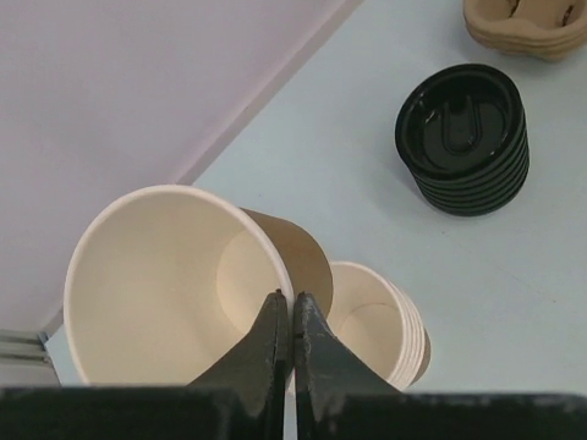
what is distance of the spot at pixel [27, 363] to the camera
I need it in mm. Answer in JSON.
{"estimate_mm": 591}
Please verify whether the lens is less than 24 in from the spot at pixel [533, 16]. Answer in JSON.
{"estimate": true}
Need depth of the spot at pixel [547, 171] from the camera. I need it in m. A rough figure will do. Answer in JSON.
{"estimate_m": 0.39}
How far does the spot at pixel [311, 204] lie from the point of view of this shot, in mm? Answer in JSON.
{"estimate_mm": 480}
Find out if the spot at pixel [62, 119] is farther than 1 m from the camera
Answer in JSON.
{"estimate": false}
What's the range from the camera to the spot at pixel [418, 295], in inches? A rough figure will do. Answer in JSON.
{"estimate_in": 16}
